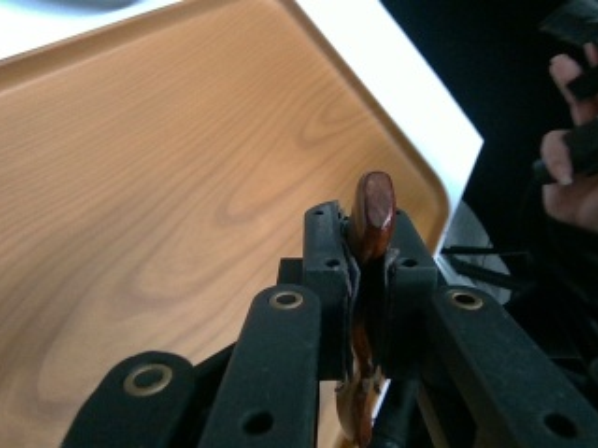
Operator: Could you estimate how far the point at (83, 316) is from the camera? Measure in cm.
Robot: Approximately 17.7 cm.
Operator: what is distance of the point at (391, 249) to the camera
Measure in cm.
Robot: 8.4 cm from the camera.
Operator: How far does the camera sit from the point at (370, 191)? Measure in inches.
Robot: About 3.3 in.
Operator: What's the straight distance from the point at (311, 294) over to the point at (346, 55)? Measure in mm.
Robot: It's about 367 mm.
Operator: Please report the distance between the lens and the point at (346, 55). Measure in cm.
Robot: That's 39.1 cm.
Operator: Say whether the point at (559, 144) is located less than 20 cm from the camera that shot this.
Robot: No.
